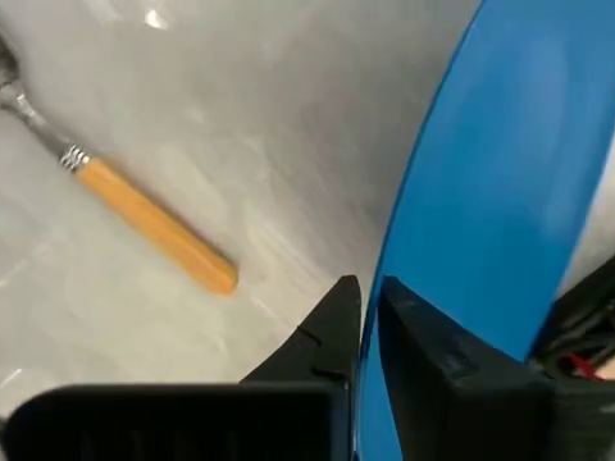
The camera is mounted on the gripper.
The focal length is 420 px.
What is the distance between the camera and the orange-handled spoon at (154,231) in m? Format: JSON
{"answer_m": 0.212}
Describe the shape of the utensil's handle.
Long and narrow, with a rounded end.
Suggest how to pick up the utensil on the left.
Grip it across the middle of its handle.
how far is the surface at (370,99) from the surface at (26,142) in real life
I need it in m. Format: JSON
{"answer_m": 0.161}
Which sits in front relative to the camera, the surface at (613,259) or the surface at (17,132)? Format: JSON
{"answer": "surface at (17,132)"}
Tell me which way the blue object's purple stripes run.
It has no purple stripes; it's plain blue.
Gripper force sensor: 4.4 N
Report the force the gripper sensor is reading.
The gripper force sensor reads 4.4 N.
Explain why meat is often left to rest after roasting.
Resting helps the meat hold on to its juices when it's cut.
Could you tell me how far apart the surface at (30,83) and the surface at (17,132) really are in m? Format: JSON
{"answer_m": 0.023}
